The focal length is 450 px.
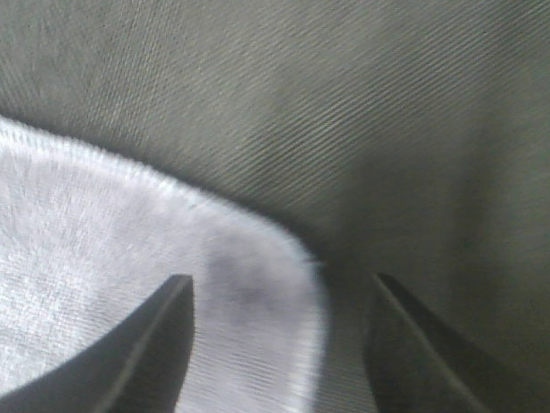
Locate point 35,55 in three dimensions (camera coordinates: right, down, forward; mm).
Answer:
(-74, -47, 139)

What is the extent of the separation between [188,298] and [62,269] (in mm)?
51

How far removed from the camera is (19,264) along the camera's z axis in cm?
13.7

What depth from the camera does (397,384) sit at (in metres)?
0.096

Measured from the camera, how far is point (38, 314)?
13.7cm

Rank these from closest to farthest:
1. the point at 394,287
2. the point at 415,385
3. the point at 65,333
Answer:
the point at 415,385, the point at 394,287, the point at 65,333

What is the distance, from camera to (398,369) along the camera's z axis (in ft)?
0.311

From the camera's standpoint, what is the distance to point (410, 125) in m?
0.146

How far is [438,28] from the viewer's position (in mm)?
148

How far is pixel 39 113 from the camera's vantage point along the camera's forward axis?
0.138 metres

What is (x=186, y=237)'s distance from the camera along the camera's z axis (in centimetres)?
14.0

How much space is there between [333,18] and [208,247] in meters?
0.084

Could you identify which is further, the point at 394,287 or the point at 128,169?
the point at 128,169

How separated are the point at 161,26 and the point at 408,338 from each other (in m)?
0.116

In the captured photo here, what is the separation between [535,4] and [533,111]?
37 millimetres

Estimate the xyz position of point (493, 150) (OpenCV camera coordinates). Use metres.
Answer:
(0.072, -0.018, 0.148)

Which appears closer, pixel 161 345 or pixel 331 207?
pixel 161 345

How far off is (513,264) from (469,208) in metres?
0.023

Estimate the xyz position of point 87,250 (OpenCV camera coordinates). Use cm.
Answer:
(-5.7, 1.3, 13.8)

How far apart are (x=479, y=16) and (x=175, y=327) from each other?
13.7 cm

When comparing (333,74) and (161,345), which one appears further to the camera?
(333,74)

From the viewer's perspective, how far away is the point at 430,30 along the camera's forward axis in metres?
0.148

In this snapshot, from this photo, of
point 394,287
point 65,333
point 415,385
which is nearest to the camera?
point 415,385
